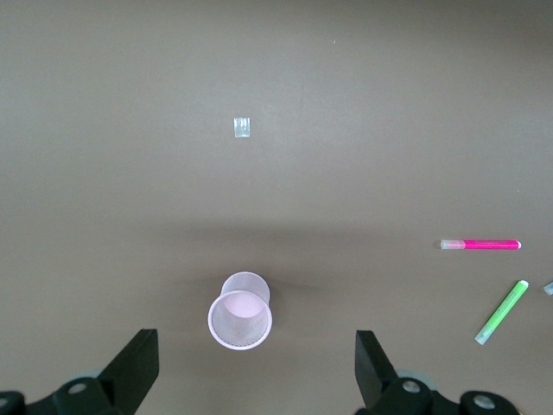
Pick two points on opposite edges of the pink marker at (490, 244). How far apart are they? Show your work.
Physical size ≈ 13.4 cm
Edge pixels: (441, 244), (520, 244)
Apparent size = 520 − 441 = 79 px
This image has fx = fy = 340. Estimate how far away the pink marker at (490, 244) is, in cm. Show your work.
Depth = focal length × physical size / apparent size = 340 × 13.4 / 79 = 57.7 cm
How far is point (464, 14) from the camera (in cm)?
50.7
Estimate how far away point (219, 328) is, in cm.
49.0
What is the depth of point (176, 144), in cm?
53.4
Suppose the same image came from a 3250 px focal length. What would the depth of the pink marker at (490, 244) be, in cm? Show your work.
Depth = focal length × physical size / apparent size = 3250 × 13.4 / 79 = 551.3 cm
